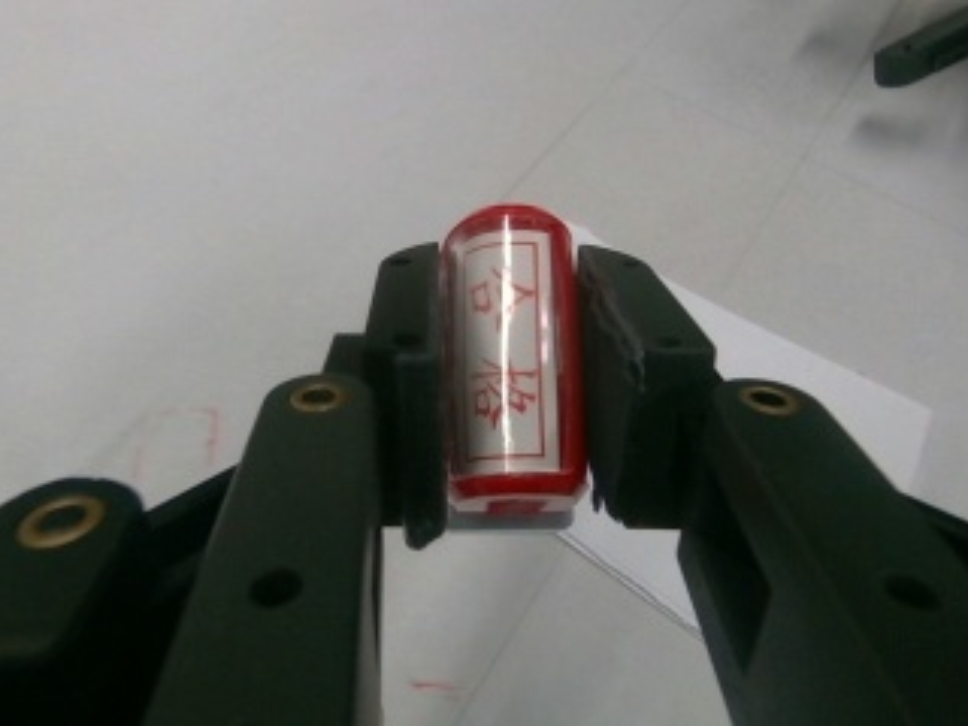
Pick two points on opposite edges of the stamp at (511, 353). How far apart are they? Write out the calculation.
Real size ≈ 4.9 cm
Opposite edges: (507, 206), (517, 512)
Apparent size = √((517 − 507)² + (512 − 206)²) = 306 px
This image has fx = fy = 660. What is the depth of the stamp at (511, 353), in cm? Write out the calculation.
Distance = focal length × real size / apparent size = 660 × 4.9 / 306 = 10.6 cm
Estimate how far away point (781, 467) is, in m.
0.067
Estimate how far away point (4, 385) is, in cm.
21.7
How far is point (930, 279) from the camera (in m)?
0.260
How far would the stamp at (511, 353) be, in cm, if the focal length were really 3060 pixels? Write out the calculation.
Distance = focal length × real size / apparent size = 3060 × 4.9 / 306 = 49.0 cm
